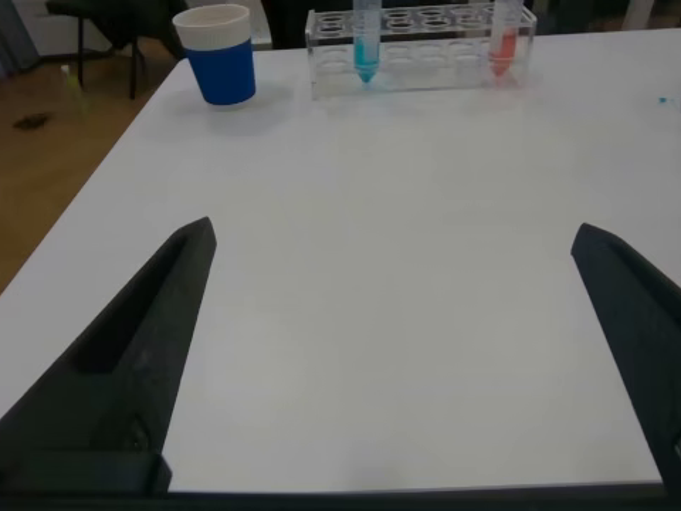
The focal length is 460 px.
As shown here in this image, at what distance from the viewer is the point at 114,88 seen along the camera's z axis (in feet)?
7.874

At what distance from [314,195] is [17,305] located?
22.3cm

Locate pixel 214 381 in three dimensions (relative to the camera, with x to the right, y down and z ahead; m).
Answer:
(-0.070, 0.070, 0.258)

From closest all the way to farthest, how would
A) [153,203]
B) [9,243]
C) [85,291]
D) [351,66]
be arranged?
[85,291], [153,203], [351,66], [9,243]

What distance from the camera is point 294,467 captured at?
0.220 meters

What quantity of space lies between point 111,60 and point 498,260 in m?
3.063

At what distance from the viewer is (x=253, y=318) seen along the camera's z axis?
0.949ft

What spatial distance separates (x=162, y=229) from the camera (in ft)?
1.181

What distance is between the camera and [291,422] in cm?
23.7

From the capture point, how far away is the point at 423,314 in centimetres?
28.1

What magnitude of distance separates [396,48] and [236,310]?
1.275 ft

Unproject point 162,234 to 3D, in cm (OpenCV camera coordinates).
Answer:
(-13.6, -1.6, 35.4)

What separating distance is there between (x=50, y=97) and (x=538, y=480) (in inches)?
112.46

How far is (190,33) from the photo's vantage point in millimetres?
443

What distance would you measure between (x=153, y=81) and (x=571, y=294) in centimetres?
261.1

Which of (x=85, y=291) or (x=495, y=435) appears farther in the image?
(x=85, y=291)

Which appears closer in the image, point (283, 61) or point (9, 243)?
point (283, 61)

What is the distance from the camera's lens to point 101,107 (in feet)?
7.364

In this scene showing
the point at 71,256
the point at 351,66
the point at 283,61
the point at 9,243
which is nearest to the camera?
the point at 71,256

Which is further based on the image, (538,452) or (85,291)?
(85,291)

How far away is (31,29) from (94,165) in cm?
148.0

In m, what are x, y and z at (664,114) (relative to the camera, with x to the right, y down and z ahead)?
(0.321, -0.140, 0.439)

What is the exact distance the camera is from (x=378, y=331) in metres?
0.275
